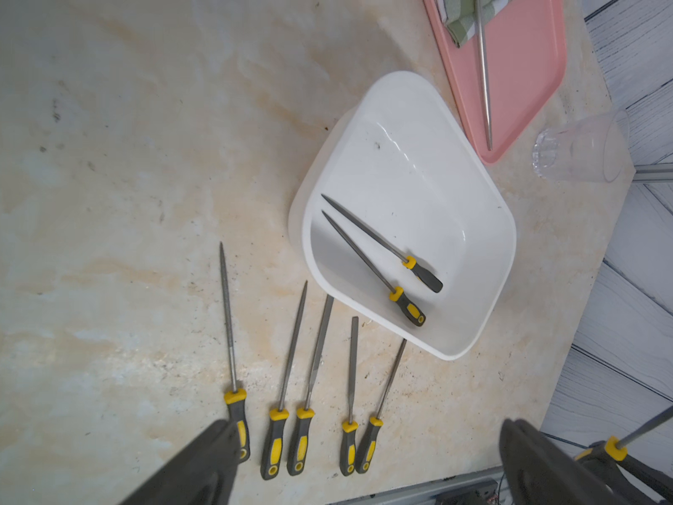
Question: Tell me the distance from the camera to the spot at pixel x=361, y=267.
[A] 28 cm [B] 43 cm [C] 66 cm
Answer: A

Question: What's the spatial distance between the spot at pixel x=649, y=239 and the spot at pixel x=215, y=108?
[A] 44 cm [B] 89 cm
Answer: B

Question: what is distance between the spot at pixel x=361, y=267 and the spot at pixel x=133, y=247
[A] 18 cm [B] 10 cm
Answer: A

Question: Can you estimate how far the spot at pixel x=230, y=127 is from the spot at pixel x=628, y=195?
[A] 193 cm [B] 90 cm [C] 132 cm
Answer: B

